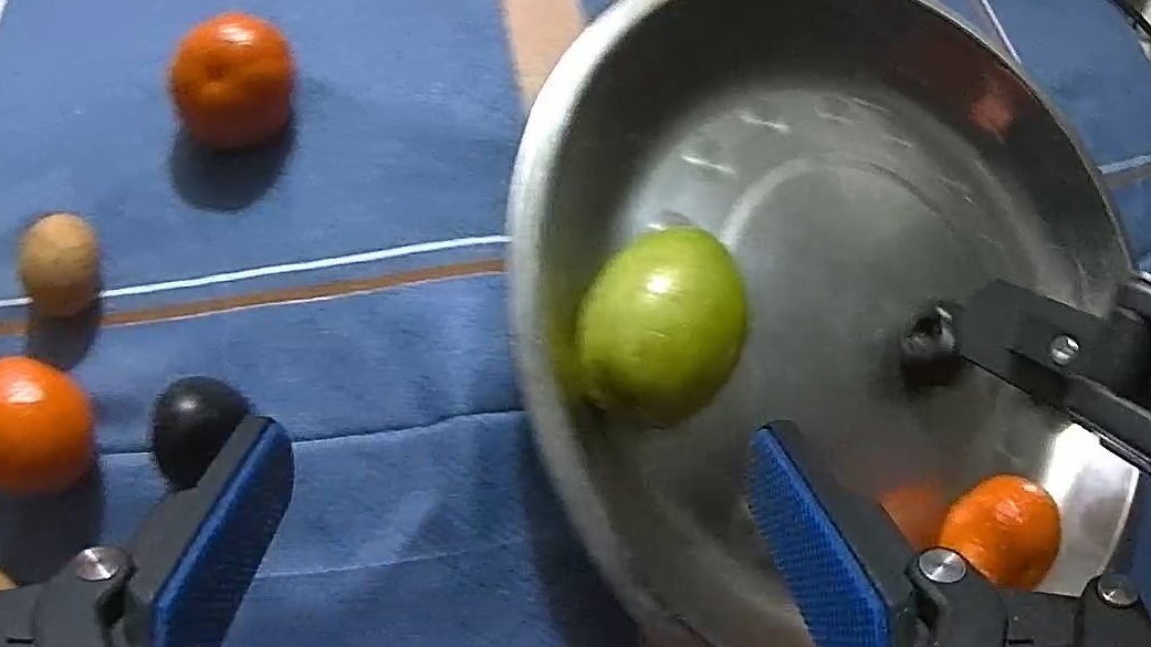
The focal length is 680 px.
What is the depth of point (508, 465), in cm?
15.9
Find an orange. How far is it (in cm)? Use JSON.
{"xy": [24, 425], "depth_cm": 12.0}
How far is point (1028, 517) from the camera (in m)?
0.135
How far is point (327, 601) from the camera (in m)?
0.141
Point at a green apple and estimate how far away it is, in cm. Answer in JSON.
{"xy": [663, 315], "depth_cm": 14.3}
